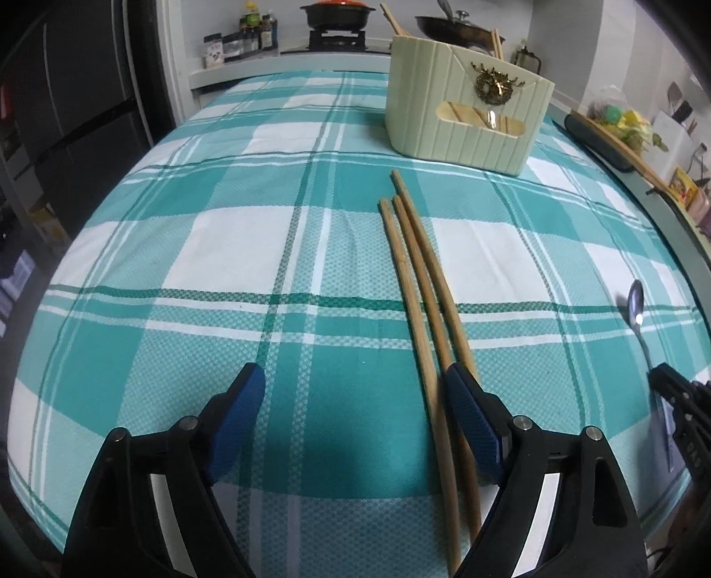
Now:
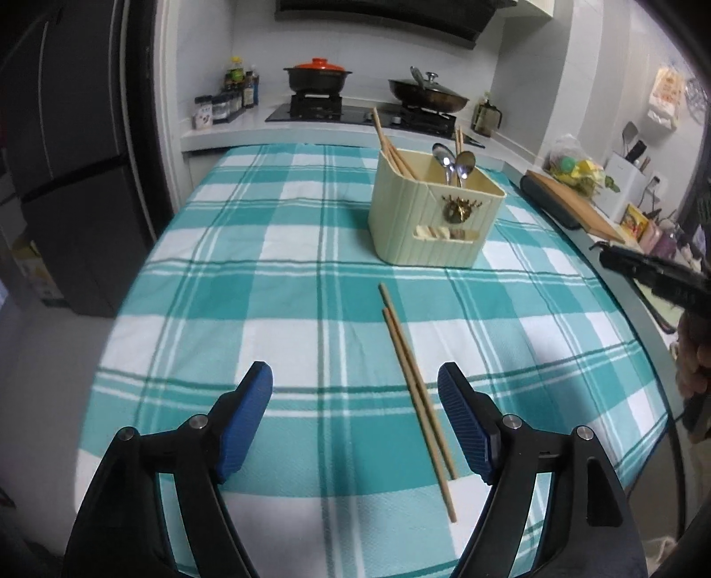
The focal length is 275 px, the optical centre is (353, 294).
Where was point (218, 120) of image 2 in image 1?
[230, 57]
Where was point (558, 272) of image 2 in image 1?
[616, 209]
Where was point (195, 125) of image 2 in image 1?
[205, 64]
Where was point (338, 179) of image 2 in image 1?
[355, 92]
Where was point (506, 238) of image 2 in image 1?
[555, 161]
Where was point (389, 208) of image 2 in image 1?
[403, 81]
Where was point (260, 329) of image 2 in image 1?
[215, 219]
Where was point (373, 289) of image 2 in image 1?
[382, 176]
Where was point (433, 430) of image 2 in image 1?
hidden
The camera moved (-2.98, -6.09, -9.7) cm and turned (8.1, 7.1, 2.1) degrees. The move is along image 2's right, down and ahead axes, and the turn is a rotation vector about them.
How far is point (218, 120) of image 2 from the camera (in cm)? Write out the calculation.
Match in image 1: (230, 57)
Lens distortion: too large to triangulate
Depth ~ 66.3 cm
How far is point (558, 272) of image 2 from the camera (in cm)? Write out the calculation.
Match in image 1: (616, 209)
Lens distortion: too large to triangulate
Depth ~ 41.6 cm
